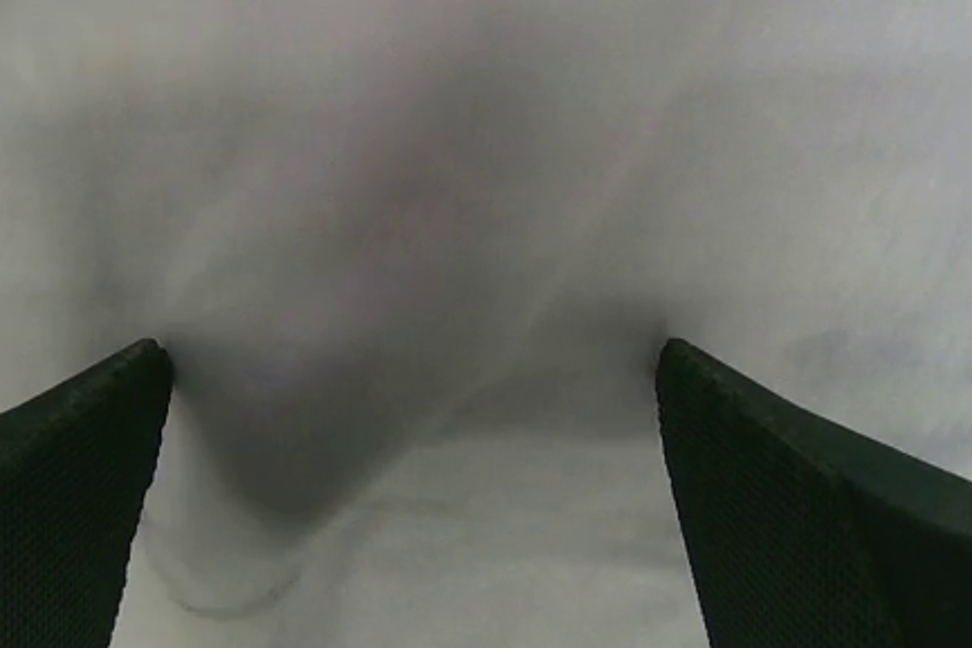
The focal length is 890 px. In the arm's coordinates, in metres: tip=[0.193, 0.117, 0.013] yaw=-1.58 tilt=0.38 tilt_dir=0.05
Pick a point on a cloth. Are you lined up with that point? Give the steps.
Cloth: at (414, 59)
Spot straight below the gripper: (410, 350)
Gap right in the picture ≈ 0.001 m
Gap up in the picture ≈ 0.052 m
Picture right, in the arm's axes = (cos(yaw), sin(yaw)) = (cos(-1.58), sin(-1.58)) = (-0.009, -1.000)
Picture up, in the arm's axes = (-sin(yaw), cos(yaw)) = (1.000, -0.009)
Move = gap right × picture right + gap up × picture up = 0.001 × (-0.009, -1.000) + 0.052 × (1.000, -0.009) = (0.052, -0.001) m
Target = tip + move = (0.193, 0.117) + (0.052, -0.001) = (0.245, 0.116) m
Length of the move = √(0.052² + (-0.001)²) = 0.052 m
Lined up (within 0.02 m)? 0.052 ≥ 0.02, so no
